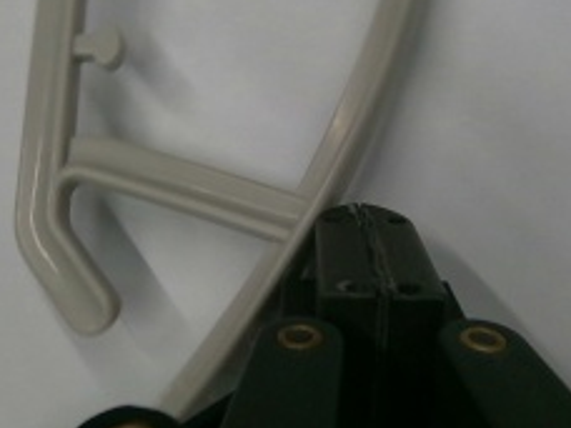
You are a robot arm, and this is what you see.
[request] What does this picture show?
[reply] A black robotic gripper is next to a beige-grey plastic piece made of joined bars on a pale surface.
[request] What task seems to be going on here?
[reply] The gripper seems to be handling or reaching for a plastic object.
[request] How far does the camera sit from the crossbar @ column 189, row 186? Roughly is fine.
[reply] 14 cm
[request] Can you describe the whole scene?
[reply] A beige-grey plastic object with a curved bar, a crosspiece and a rounded hooked end lies on a plain, whitish surface. A black gripper with brass-coloured rings at its joints reaches in from the bottom, with its jaws next to the curved bar. Soft shadows fall on the surface.
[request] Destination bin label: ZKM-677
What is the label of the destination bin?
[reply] ZKM-677
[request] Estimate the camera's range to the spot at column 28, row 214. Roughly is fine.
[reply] 15 cm
